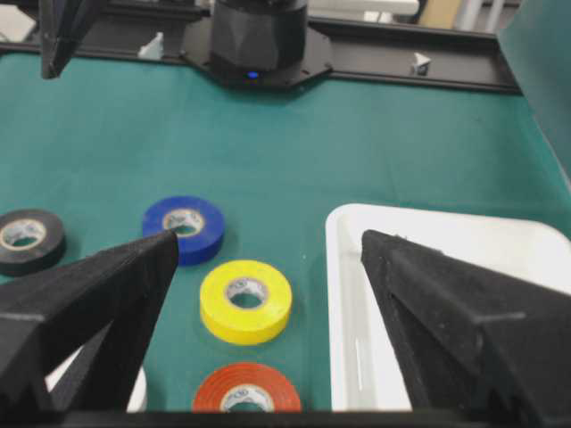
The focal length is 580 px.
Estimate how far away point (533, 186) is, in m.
0.661
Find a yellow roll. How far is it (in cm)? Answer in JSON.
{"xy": [252, 325], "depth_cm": 44.7}
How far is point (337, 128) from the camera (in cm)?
70.6
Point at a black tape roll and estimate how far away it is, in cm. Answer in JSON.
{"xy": [32, 236], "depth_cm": 50.2}
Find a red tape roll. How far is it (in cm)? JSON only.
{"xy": [243, 382], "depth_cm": 41.0}
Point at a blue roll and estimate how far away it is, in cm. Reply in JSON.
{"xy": [197, 222], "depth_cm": 53.3}
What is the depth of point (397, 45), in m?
0.898
